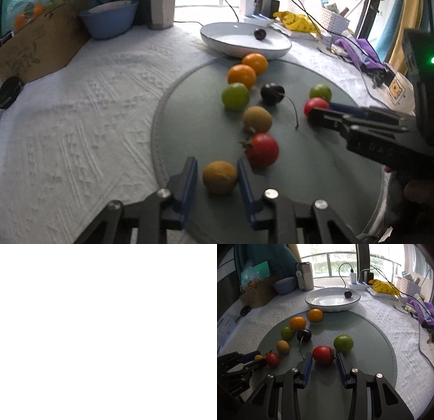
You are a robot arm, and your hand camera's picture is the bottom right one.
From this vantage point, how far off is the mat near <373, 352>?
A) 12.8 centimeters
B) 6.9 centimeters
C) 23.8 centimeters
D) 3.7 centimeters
A

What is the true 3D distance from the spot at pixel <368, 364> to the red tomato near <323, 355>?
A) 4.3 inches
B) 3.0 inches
B

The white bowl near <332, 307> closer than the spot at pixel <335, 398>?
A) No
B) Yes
A

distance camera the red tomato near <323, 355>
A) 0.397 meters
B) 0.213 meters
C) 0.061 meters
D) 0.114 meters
D

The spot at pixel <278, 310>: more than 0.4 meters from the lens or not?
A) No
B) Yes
A

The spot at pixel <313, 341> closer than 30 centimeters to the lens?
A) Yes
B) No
A

